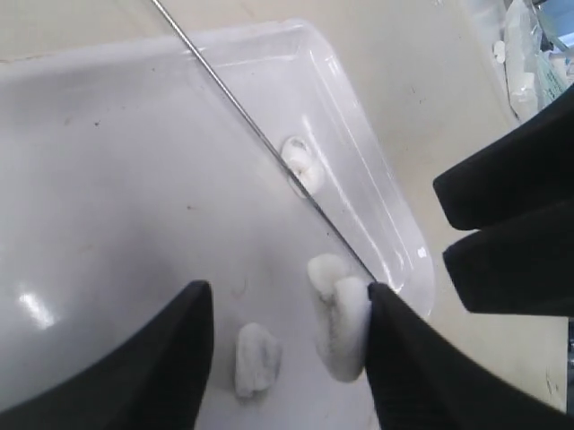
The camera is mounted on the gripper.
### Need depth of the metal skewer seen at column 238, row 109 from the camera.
20 cm

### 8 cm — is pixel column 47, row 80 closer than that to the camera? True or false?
false

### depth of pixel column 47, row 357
12 cm

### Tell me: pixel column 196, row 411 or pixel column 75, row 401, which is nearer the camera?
pixel column 75, row 401

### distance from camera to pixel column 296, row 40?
26 cm

